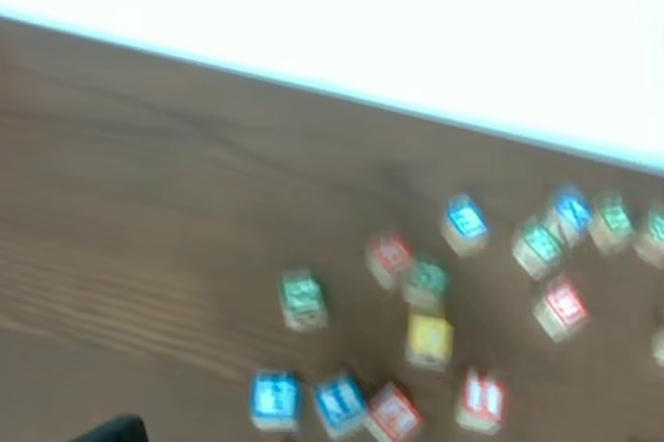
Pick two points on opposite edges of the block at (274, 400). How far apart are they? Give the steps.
Physical size ≈ 3.5 cm
Endpoints: (251, 400), (299, 400)
Size in the image = 299 − 251 = 48 px
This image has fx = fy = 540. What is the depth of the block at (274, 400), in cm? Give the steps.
Depth = focal length × physical size ÷ size in the image = 540 × 3.5 ÷ 48 = 39.4 cm
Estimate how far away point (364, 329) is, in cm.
47.6
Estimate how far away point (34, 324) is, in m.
0.435
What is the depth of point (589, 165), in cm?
62.7
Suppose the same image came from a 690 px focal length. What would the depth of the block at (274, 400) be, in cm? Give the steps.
Depth = focal length × physical size ÷ size in the image = 690 × 3.5 ÷ 48 = 50.3 cm
